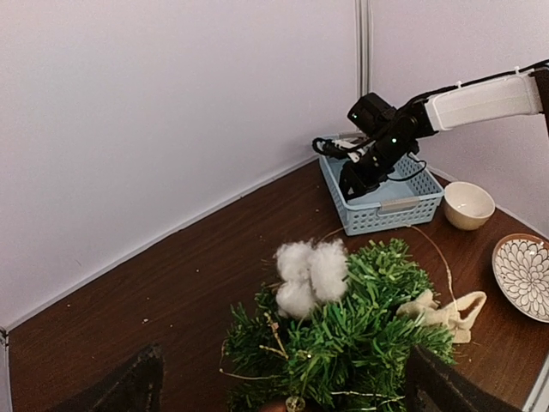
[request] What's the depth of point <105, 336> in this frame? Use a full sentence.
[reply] The range from the camera to point <105, 336> is 16.8 in.
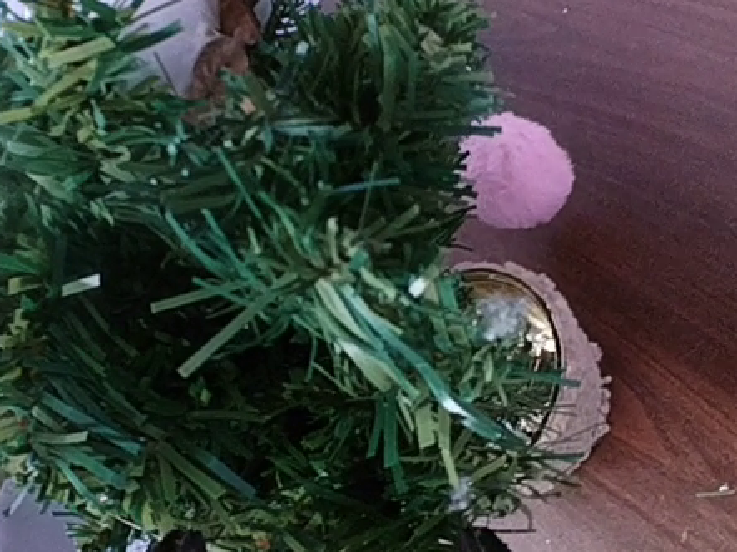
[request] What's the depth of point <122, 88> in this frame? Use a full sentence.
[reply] The range from the camera to point <122, 88> is 3.9 in.
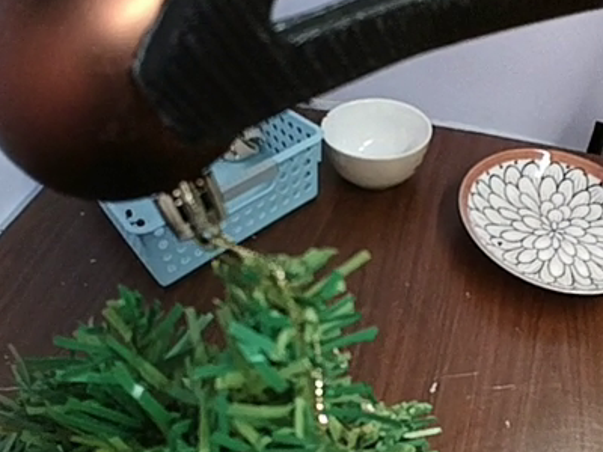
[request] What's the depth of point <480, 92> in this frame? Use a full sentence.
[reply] The range from the camera to point <480, 92> is 25.4 in.
